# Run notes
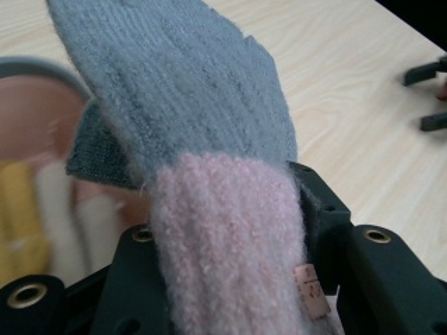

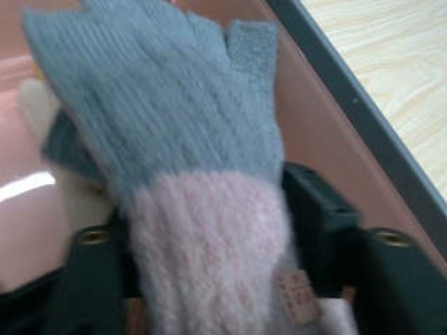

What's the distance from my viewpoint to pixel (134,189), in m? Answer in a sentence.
From the viewpoint of this photo, pixel (134,189) is 0.076 m away.

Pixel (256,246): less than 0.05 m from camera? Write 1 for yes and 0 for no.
0

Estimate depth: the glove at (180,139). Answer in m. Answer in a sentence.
In this image, the depth of the glove at (180,139) is roughly 0.080 m.

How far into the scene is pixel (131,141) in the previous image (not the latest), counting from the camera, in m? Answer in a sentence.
Looking through the camera, pixel (131,141) in the previous image (not the latest) is about 0.076 m away.

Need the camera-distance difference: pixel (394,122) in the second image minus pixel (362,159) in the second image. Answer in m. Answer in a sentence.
Along the optical axis, pixel (394,122) in the second image lies beyond pixel (362,159) in the second image by 0.136 m.

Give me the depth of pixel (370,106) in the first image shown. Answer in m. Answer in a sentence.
The z-distance from the camera to pixel (370,106) in the first image shown is 0.386 m.

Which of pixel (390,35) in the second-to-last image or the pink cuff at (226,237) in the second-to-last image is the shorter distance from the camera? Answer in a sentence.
Comparing how far pixel (390,35) in the second-to-last image and the pink cuff at (226,237) in the second-to-last image are from the camera, the nearer is the pink cuff at (226,237) in the second-to-last image.

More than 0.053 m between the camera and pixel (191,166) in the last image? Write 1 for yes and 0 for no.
1

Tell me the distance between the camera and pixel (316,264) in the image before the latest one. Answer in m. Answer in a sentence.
Pixel (316,264) in the image before the latest one has a depth from the camera of 0.081 m.

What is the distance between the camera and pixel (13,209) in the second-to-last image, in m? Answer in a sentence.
The range from the camera to pixel (13,209) in the second-to-last image is 0.178 m.

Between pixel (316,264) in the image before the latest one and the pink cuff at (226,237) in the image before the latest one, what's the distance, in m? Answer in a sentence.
The direct distance between pixel (316,264) in the image before the latest one and the pink cuff at (226,237) in the image before the latest one works out to 0.030 m.

